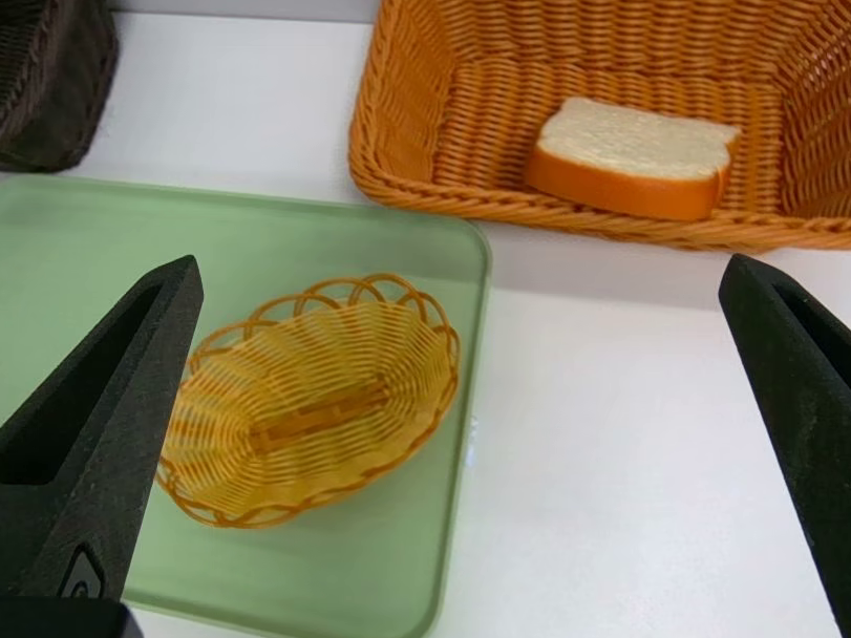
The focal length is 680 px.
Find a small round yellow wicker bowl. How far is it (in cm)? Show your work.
Position in the image: (317, 387)
Endpoints: (255, 312), (353, 493)
Size in pixels = √((353 - 255)² + (493 - 312)²) = 206 px
True size ≈ 11.8 cm
Distance from the camera = focal length × true size / size in pixels = 680 × 11.8 / 206 = 39.0 cm
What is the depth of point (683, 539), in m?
0.373
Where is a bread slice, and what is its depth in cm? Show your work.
Position in the image: (634, 162)
Endpoints: (536, 142), (724, 178)
Size in pixels = √((724 - 536)² + (178 - 142)²) = 191 px
True size ≈ 9.5 cm
Distance from the camera = focal length × true size / size in pixels = 680 × 9.5 / 191 = 33.8 cm
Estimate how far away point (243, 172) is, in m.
0.498
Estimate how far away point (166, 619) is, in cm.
39.1
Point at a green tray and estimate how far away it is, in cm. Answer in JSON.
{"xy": [326, 581], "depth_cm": 38.7}
